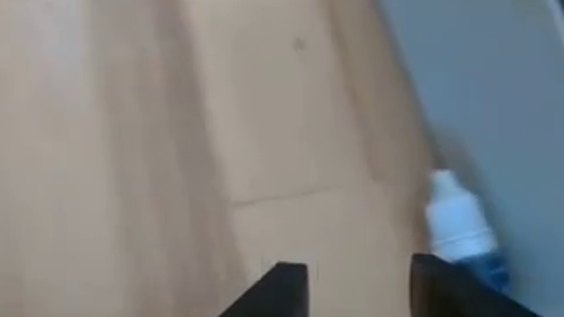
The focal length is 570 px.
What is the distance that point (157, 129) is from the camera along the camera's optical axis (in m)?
0.141

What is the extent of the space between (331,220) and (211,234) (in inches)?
1.41

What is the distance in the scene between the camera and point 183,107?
146 mm

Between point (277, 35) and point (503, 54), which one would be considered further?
point (277, 35)

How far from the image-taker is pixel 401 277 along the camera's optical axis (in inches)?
6.42

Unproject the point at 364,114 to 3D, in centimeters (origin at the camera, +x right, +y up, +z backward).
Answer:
(2.6, 1.4, -17.4)

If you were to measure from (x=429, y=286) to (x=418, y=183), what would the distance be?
3.44 inches

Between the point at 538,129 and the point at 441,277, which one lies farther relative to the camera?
the point at 538,129

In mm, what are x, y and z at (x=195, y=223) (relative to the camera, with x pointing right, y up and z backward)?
(-21, -16, -138)

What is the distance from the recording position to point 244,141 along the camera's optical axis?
0.151m

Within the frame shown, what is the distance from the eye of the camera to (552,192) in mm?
128

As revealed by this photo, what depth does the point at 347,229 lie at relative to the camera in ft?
0.522

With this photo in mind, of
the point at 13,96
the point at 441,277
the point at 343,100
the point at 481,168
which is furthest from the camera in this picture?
the point at 343,100

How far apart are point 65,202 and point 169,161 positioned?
0.086 feet

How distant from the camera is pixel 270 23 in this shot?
0.167 meters

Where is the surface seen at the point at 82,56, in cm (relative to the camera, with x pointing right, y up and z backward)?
(-4.7, 2.4, -13.7)

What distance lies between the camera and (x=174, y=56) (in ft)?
0.488

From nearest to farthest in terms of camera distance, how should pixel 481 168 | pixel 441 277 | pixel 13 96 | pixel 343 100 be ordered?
pixel 441 277 < pixel 13 96 < pixel 481 168 < pixel 343 100

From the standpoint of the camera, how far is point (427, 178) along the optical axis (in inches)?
7.02

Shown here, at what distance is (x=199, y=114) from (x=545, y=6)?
0.284ft

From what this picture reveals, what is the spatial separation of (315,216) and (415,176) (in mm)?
40

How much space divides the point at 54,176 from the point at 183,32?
0.051 meters

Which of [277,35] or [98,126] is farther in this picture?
[277,35]
